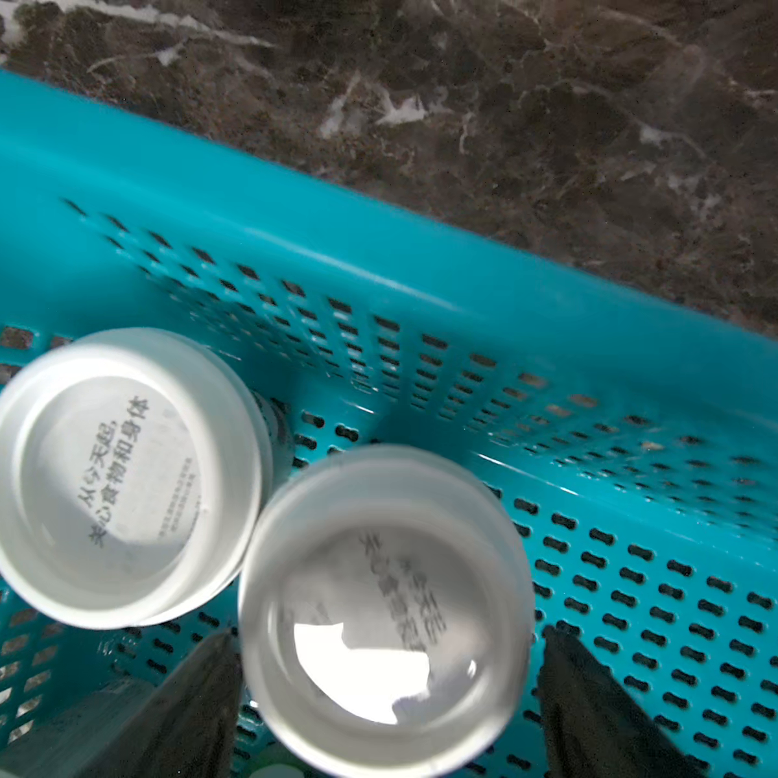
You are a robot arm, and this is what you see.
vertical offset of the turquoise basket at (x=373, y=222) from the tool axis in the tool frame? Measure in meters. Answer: Up: 0.079 meters
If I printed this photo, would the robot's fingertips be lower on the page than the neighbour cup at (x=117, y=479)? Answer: Yes
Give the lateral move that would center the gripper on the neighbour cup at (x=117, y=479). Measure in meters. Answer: Left: 0.068 meters
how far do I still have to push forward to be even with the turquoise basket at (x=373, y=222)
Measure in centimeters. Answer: About 2.0 centimeters
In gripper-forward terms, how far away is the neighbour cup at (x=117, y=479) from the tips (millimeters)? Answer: About 26 millimeters
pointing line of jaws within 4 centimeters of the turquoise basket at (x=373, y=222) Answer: No
